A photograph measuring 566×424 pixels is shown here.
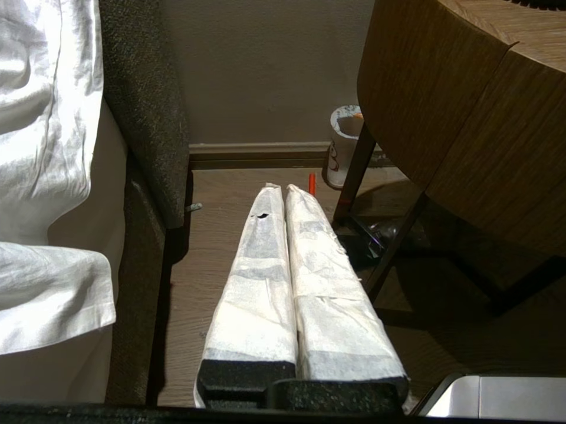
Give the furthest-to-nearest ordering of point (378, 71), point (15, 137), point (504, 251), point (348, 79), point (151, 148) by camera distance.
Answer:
point (504, 251), point (348, 79), point (151, 148), point (378, 71), point (15, 137)

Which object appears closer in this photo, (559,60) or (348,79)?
(559,60)

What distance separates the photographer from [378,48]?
14.67 inches

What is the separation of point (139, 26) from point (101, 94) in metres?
0.22

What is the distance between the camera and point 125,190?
0.50 m

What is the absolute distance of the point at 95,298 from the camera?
247mm

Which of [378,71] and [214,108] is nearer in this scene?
[378,71]

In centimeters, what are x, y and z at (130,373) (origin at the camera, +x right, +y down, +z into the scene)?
(-20.3, 21.4, 48.3)

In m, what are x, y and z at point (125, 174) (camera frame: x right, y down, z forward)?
(-0.220, -0.052, 0.515)

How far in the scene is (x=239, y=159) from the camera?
0.98m

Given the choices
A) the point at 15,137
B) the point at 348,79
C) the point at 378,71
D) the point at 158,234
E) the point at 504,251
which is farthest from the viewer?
the point at 504,251

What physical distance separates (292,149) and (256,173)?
0.12 meters

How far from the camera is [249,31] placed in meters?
0.68

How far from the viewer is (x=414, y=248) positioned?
34.54 inches

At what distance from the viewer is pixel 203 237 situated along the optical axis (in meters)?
0.88

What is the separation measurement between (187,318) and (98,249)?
0.42 m

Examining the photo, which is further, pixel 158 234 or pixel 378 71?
pixel 158 234

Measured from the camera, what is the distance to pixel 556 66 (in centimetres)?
24.1

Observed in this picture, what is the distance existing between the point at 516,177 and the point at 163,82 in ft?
1.70

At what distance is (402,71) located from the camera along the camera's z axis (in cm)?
33.9

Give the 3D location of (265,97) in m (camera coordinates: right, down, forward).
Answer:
(-0.039, -0.245, 0.818)

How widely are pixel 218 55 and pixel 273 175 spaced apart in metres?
0.35

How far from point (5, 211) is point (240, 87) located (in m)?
0.63
